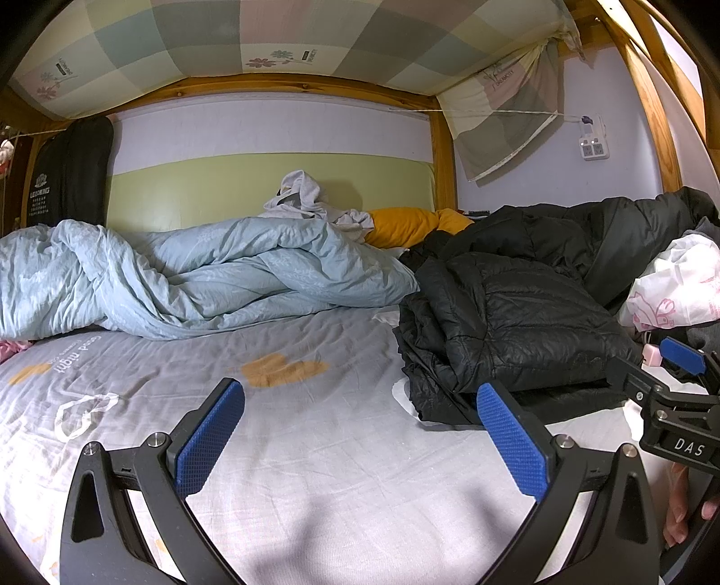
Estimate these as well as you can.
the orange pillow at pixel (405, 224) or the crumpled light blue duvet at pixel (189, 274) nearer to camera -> The crumpled light blue duvet.
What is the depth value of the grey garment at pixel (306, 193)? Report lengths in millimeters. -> About 855 mm from the camera.
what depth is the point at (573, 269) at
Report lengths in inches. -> The point at (573, 269) sits about 12.6 in away.
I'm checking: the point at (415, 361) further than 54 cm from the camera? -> no
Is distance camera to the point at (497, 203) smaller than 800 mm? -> no
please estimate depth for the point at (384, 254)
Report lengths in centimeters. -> 87.9 cm from the camera.
